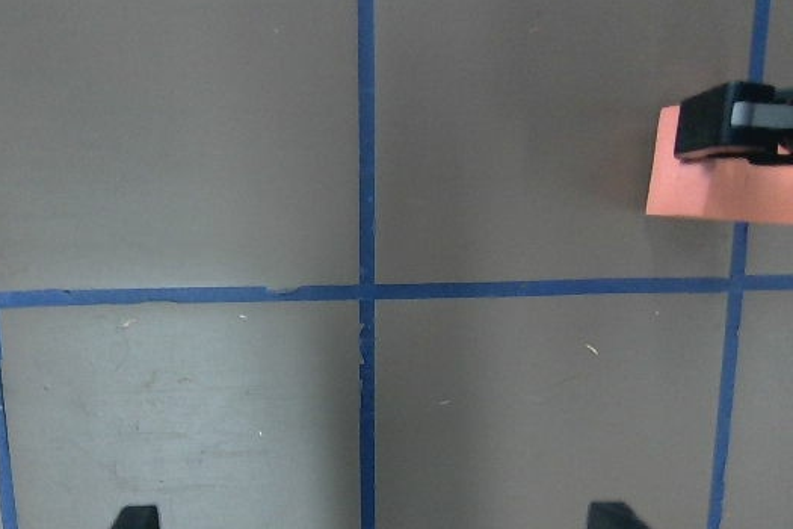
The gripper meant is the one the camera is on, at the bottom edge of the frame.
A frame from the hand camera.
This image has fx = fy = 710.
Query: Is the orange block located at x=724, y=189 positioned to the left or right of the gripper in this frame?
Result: Right
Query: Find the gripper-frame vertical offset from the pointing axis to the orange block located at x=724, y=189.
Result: Up: 75mm
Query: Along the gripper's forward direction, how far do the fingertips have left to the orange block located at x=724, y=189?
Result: 238mm
